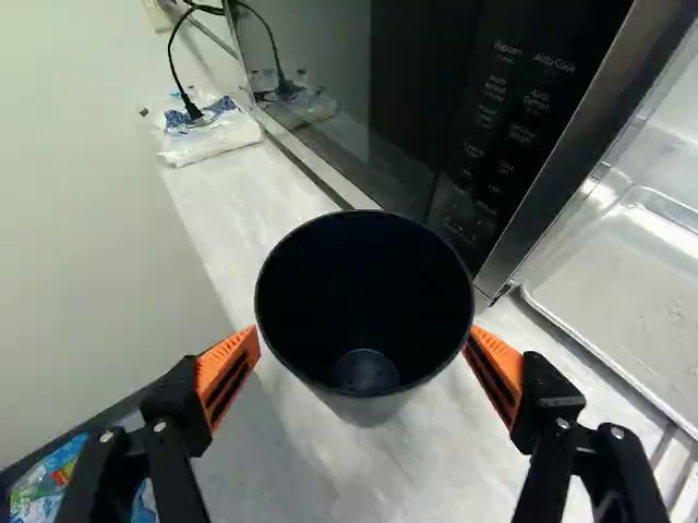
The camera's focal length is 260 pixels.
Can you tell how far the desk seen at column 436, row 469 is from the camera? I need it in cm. The desk seen at column 436, row 469 appears at a camera distance of 20.3 cm.
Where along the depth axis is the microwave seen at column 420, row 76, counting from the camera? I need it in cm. The microwave seen at column 420, row 76 sits 17.1 cm from the camera.
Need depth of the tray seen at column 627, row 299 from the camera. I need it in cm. In camera coordinates, the tray seen at column 627, row 299 has a depth of 29.0 cm.
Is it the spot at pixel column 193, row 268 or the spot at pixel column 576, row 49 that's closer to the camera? Of the spot at pixel column 576, row 49 and the spot at pixel column 193, row 268, the one nearer the lens is the spot at pixel column 576, row 49.
